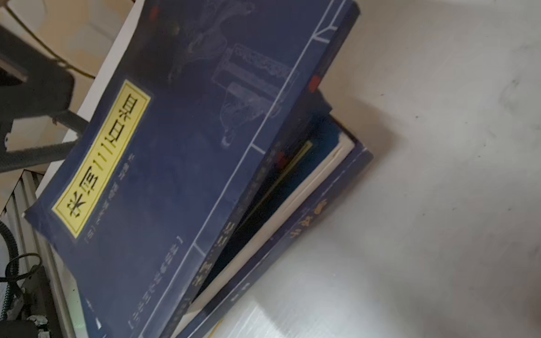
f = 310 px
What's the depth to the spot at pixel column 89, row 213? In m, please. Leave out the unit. 0.18
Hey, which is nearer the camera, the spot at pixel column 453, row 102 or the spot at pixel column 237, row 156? spot at pixel column 237, row 156
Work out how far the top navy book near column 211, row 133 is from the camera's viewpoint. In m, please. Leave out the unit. 0.15
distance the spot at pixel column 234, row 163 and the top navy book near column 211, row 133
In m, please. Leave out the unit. 0.02
